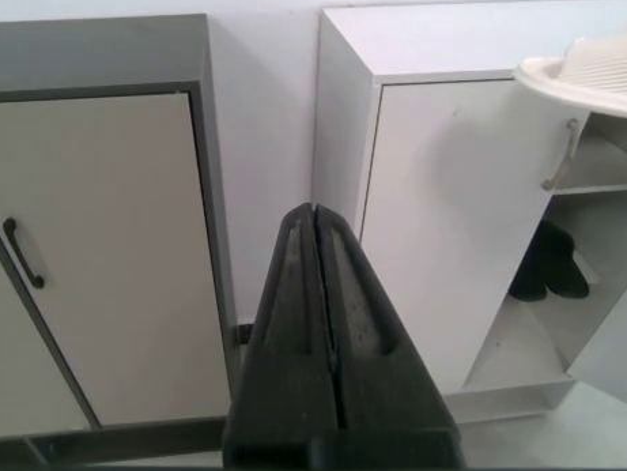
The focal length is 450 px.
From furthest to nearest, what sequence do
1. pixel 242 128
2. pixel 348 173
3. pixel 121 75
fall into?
pixel 242 128 → pixel 348 173 → pixel 121 75

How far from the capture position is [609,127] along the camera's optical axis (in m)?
0.750

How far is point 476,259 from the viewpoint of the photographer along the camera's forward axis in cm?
60.8

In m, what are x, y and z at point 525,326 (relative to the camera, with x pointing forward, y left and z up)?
(0.947, -0.433, -0.186)

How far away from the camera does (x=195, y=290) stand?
1.827ft

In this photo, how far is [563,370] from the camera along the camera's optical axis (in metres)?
0.871

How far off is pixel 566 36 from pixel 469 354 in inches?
19.06

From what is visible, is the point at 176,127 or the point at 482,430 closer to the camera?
the point at 176,127

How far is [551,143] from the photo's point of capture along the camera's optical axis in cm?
50.6

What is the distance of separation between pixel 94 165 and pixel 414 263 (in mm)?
402

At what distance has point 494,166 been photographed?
0.513 metres

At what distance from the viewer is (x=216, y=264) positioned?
53.7cm

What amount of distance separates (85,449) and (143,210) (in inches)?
22.57

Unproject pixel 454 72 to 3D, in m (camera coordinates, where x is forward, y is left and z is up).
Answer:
(0.429, -0.131, 0.152)

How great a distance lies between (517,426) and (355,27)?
834 millimetres

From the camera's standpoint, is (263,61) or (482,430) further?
(482,430)

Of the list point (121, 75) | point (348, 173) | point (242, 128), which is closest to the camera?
point (121, 75)

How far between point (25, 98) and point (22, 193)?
4.10 inches

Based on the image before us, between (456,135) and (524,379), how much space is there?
0.592 metres

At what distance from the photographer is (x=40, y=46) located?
46.8cm

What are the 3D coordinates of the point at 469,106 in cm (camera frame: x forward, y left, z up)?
(45.8, -15.4, 12.8)

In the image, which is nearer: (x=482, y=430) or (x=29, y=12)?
(x=29, y=12)

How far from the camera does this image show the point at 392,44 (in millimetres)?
490
